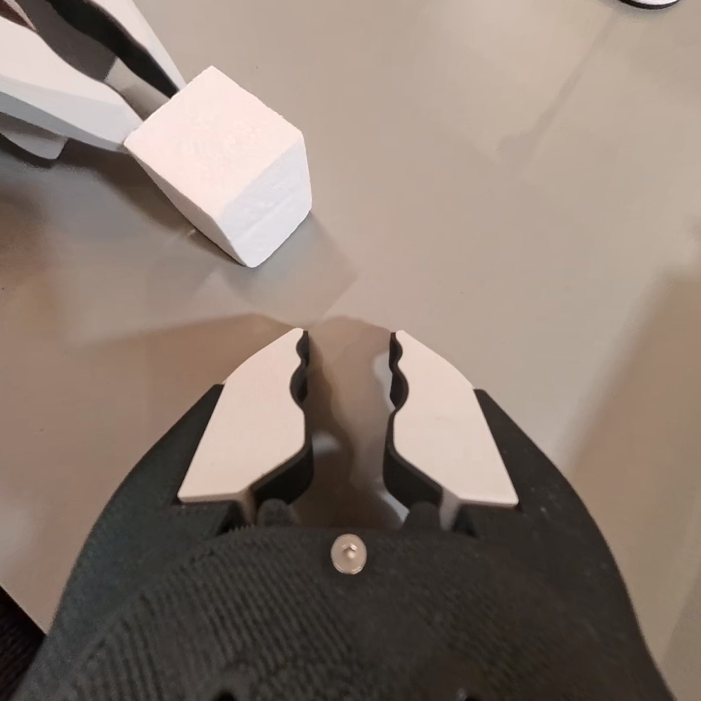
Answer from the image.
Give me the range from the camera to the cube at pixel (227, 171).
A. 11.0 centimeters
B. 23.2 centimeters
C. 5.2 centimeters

A. 11.0 centimeters

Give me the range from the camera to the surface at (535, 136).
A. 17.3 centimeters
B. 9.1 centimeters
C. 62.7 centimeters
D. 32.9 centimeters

A. 17.3 centimeters

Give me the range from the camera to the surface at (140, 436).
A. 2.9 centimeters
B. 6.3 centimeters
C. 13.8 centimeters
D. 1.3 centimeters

C. 13.8 centimeters

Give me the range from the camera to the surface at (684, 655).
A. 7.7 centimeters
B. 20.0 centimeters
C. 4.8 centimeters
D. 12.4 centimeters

D. 12.4 centimeters

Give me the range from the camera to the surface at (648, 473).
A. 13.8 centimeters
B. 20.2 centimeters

A. 13.8 centimeters

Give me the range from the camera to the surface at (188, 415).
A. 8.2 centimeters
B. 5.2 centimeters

A. 8.2 centimeters

